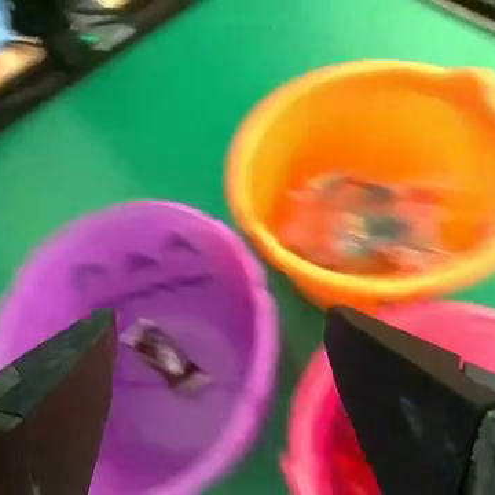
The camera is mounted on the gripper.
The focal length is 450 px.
Going sideways, which direction moves the gripper away from the purple bucket at [146, 260]: right or left?
1. left
2. right
2.
On screen, must the purple bucket at [146, 260] move down or up to reach the orange bucket at [393, 123]?
1. down
2. up
2.
which way do i move the gripper sideways to line up with the orange bucket at [393, 123]?
1. left
2. right
2.
Hey, if I nudge the gripper 20 inches forward, are the fingertips going to end up past the orange bucket at [393, 123]?
1. No
2. Yes
2.
